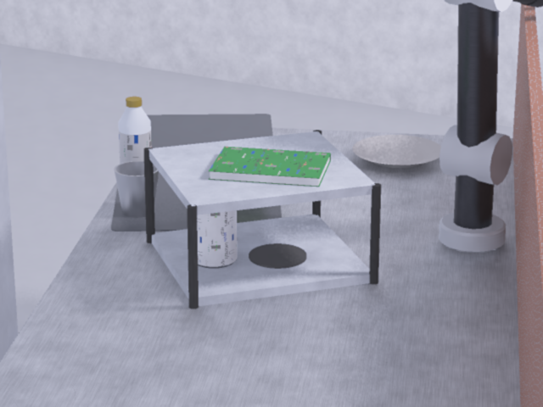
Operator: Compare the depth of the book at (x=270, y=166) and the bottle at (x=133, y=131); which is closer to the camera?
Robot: book
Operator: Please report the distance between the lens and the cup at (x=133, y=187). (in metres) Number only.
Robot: 2.73
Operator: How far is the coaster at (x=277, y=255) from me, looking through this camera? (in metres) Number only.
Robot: 2.56
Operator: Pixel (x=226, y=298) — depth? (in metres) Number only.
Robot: 2.43
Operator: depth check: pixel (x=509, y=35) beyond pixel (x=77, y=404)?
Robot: yes
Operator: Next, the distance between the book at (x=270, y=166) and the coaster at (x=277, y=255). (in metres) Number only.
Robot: 0.16
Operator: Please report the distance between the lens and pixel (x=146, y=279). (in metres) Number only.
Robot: 2.52
